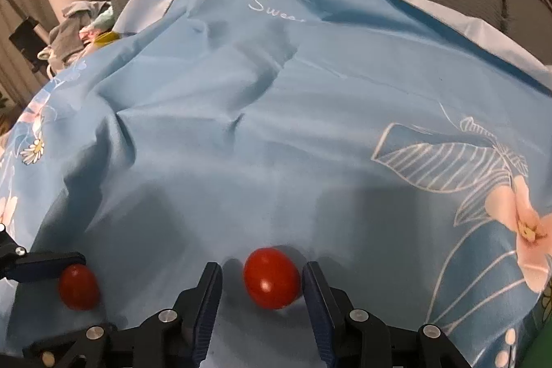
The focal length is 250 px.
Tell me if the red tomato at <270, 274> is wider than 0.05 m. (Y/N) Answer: N
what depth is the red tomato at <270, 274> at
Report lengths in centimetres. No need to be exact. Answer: 11 cm
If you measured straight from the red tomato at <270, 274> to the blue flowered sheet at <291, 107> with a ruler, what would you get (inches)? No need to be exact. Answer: 4 in
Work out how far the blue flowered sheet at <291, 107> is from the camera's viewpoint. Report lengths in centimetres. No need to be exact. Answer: 15 cm
